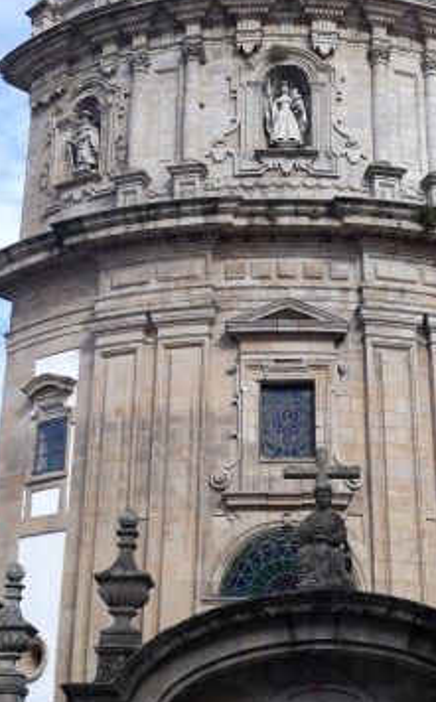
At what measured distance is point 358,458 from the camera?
65.8 ft

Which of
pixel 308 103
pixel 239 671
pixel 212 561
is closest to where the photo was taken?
pixel 239 671

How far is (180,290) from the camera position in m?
21.2

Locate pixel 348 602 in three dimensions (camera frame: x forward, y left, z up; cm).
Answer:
(1092, -114, -220)

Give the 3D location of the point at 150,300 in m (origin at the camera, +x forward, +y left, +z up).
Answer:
(21.31, 1.15, 0.86)

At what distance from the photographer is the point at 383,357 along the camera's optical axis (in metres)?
20.6

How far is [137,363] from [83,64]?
7.06 metres

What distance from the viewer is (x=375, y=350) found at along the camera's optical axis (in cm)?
2060

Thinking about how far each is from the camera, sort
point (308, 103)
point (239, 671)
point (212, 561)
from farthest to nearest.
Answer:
point (308, 103)
point (212, 561)
point (239, 671)

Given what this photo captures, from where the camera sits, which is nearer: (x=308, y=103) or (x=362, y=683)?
(x=362, y=683)

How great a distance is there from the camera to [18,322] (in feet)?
77.2

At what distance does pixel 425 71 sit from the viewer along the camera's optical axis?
23.3 meters

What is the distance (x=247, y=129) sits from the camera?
22.5 m

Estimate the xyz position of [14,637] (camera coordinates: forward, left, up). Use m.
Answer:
(14.01, 2.25, -3.18)

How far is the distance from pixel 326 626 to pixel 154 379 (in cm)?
1020

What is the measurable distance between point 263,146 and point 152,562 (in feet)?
25.6

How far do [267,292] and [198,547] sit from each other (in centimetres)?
447

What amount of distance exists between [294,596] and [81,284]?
41.0ft

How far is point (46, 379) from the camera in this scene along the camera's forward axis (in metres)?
22.0

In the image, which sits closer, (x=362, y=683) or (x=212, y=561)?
(x=362, y=683)

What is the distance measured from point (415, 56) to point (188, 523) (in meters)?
10.1

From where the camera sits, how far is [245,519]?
64.5 feet

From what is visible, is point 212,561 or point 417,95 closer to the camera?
point 212,561
